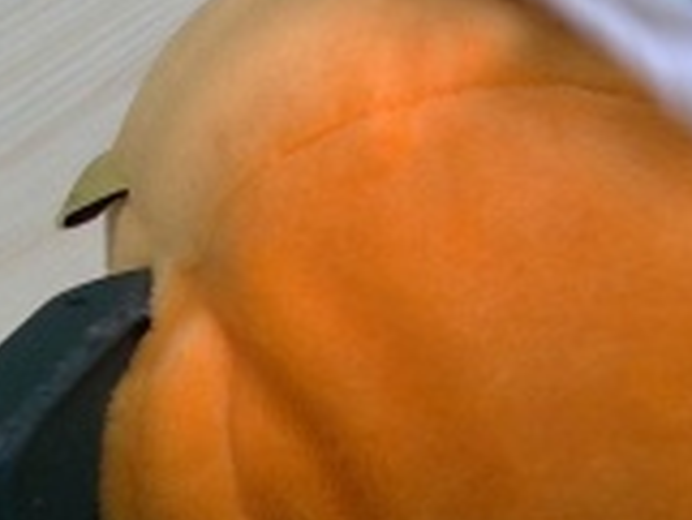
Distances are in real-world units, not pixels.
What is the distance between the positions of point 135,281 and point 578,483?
0.04 m

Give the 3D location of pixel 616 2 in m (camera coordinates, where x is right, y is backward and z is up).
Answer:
(0.023, -0.076, 0.022)

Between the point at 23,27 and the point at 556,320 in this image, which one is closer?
the point at 556,320

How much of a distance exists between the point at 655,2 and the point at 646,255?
21 millimetres

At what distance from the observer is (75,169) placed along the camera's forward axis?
25.0 centimetres

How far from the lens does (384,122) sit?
7.6 cm

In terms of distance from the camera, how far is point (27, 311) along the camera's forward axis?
0.714 ft

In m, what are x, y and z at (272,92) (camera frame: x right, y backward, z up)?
(-0.006, -0.082, 0.014)

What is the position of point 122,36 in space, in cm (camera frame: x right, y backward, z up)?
(-6.7, -29.0, 6.7)

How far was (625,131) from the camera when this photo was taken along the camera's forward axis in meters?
0.07

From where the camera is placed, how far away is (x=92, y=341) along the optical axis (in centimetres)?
7.9

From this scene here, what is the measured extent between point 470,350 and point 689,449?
0.76 inches

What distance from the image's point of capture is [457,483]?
7.3 cm

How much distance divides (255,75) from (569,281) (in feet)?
0.11

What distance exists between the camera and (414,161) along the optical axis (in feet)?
0.24

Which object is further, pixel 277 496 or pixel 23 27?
pixel 23 27

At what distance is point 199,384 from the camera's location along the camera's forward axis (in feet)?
0.26

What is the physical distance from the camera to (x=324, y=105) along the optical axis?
7.8 cm

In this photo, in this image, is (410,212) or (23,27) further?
(23,27)

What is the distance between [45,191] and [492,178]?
0.19 m

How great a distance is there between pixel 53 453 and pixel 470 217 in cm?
3.6
